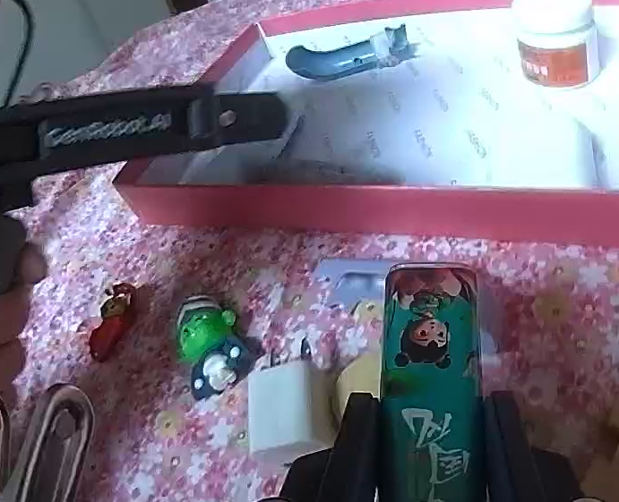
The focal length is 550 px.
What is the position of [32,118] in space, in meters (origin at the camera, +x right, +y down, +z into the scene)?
(-0.074, -0.034, 0.129)

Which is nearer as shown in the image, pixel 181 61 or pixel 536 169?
pixel 536 169

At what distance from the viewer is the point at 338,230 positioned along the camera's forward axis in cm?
23.9

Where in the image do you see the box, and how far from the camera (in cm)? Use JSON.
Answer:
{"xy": [417, 208], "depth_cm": 20.5}

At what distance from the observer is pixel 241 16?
579mm

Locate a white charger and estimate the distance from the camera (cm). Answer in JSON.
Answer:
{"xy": [283, 410], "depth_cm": 16.8}

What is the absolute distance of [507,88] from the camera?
0.264 metres

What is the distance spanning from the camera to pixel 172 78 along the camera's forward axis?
18.49 inches

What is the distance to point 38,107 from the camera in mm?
130

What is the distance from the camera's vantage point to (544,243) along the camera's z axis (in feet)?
0.638

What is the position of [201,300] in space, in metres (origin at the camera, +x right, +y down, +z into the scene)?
(-0.047, 0.020, 0.232)

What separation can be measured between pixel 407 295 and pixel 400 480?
0.045 m

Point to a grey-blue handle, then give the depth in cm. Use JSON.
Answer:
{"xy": [350, 285], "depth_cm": 21.9}

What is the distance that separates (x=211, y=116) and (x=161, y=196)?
0.424 ft

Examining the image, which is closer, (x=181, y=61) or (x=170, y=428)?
(x=170, y=428)

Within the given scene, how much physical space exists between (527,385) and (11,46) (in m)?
1.691

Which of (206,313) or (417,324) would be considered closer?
(417,324)

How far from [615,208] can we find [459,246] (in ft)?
0.216

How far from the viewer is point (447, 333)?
4.77 inches

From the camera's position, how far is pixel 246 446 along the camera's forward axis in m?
0.193
